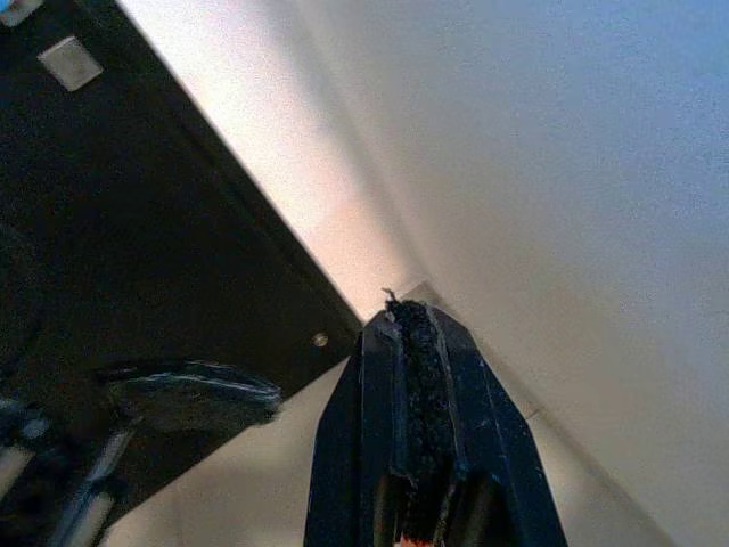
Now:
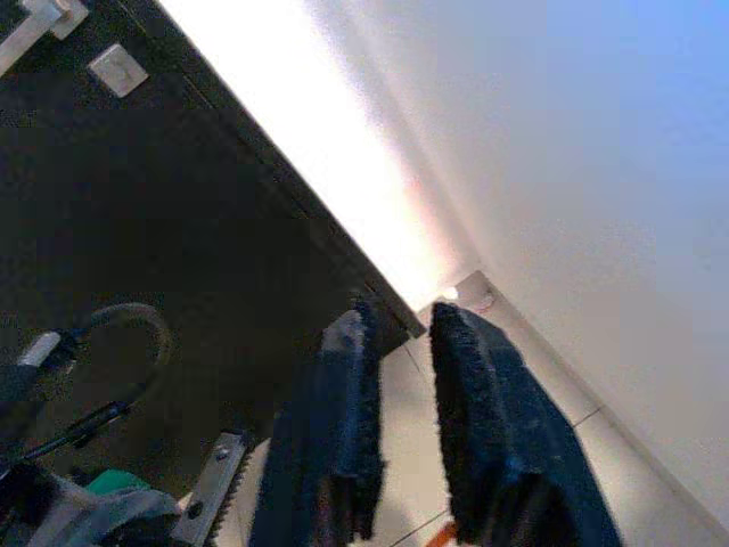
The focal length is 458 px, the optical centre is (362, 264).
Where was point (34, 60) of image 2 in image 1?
out of view
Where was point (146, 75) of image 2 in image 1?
[99, 71]
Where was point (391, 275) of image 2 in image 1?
[341, 284]
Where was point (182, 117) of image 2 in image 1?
[137, 116]
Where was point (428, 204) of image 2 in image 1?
[379, 215]
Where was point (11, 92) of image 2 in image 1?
out of view
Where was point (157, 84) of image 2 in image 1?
[113, 82]
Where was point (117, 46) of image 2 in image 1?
[72, 39]
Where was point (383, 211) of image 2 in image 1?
[335, 220]
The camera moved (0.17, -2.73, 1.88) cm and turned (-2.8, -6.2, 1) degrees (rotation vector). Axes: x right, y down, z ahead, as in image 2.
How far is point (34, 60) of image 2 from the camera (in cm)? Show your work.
Match in image 1: out of view, so can't triangulate
Estimated depth: about 52.1 cm
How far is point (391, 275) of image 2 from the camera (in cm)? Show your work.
Match in image 1: (341, 284)
Lens distortion: small
Corrected for the turn = (341, 284) rotated by (2.8, 6.2, -1) degrees = (391, 262)
Disparity in y = 262 - 275 = -13 px
Pixels from centre = 262 - 264 = -2 px
Depth = (focal length * move down - pixels from centre * move ahead) / disparity = (458 * (-2.73) - (-2) * 1.88) / (-13) = (-1250.34 - (-3.76)) / (-13) = -1246.58 / (-13) = 95.9 cm
